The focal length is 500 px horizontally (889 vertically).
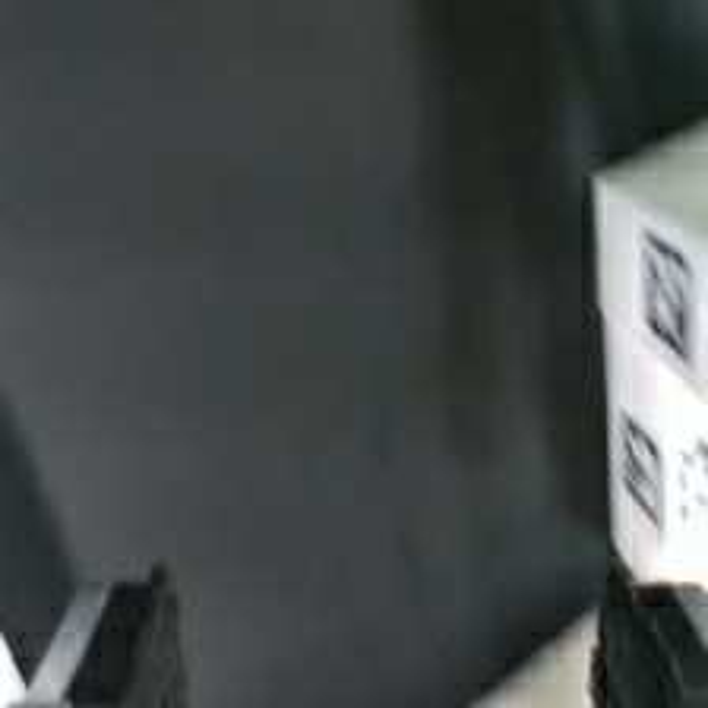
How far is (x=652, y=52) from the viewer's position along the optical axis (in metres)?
0.184

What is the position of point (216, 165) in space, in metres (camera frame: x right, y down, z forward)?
(-0.048, -0.035, 0.170)

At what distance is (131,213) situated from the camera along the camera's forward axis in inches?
6.64

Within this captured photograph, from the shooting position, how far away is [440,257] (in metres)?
0.186

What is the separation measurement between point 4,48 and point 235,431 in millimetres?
100

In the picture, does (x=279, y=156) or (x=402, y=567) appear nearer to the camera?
(x=279, y=156)

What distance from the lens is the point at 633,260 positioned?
0.621 feet

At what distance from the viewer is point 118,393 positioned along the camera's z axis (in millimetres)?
178

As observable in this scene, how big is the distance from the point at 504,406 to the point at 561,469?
3.2cm

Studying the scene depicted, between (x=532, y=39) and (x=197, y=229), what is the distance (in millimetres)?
123

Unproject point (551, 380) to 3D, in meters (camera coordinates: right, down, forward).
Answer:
(0.078, 0.007, 0.202)

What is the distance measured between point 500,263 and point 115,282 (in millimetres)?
139

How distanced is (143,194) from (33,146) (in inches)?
1.35

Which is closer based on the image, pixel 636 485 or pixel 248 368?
pixel 248 368

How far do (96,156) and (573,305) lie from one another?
0.577 ft

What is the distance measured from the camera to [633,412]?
204 millimetres

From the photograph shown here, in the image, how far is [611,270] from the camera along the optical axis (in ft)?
0.643

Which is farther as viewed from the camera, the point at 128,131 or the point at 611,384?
the point at 611,384

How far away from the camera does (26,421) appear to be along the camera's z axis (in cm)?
17.6

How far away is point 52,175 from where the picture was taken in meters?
0.163

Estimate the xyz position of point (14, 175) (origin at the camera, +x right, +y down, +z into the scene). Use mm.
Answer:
(-111, -31, 161)
